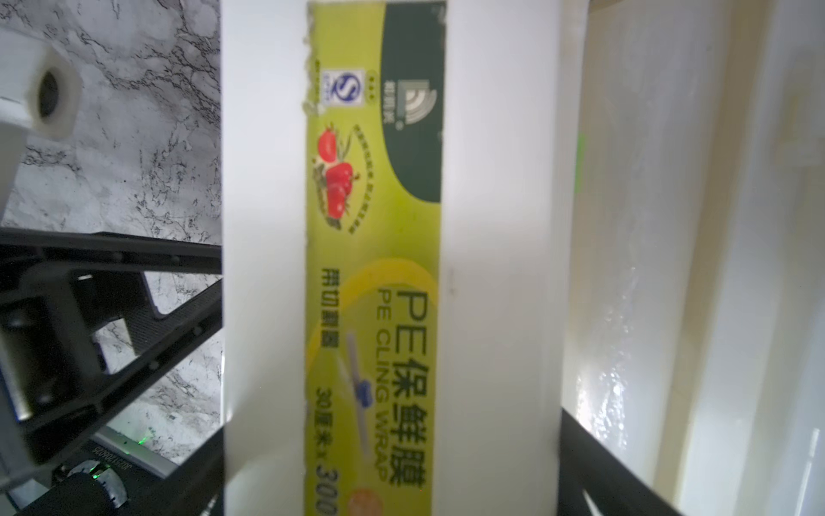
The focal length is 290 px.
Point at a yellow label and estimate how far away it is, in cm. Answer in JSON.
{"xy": [376, 61], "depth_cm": 5.8}
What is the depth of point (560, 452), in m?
0.077
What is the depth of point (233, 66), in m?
0.061
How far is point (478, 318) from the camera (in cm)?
6.3
